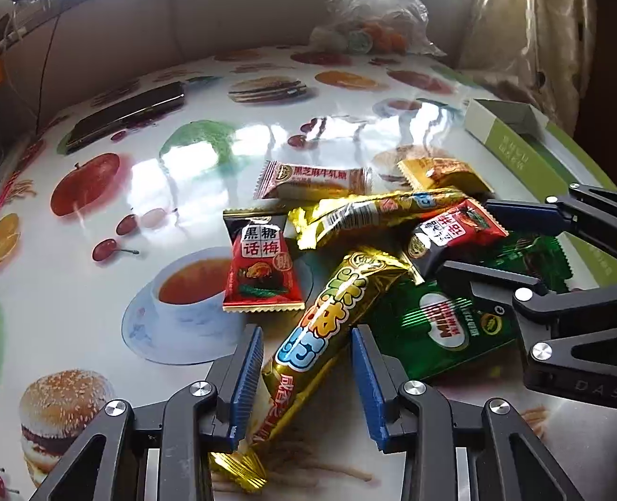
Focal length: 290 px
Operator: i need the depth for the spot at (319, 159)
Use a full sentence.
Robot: The camera sees the spot at (319, 159) at a depth of 219 mm.
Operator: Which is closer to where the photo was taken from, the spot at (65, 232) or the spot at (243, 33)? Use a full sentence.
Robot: Looking at the spot at (65, 232) and the spot at (243, 33), what sits nearer the lens is the spot at (65, 232).
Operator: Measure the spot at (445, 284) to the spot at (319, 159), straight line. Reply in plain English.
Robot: Straight-line distance, the spot at (445, 284) to the spot at (319, 159): 137 mm.
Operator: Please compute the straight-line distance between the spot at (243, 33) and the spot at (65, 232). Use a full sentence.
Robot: From the spot at (243, 33) to the spot at (65, 232) it is 474 mm.
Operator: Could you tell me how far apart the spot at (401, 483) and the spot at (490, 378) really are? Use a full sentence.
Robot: The 3D distance between the spot at (401, 483) and the spot at (490, 378) comes to 72 mm.
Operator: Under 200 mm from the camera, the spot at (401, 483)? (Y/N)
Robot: Y
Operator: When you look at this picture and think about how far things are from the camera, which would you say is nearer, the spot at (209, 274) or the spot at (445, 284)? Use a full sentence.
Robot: Looking at the spot at (209, 274) and the spot at (445, 284), what sits nearer the lens is the spot at (445, 284).
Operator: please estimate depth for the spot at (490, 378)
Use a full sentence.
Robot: Measured from the camera, the spot at (490, 378) is 122 mm away.
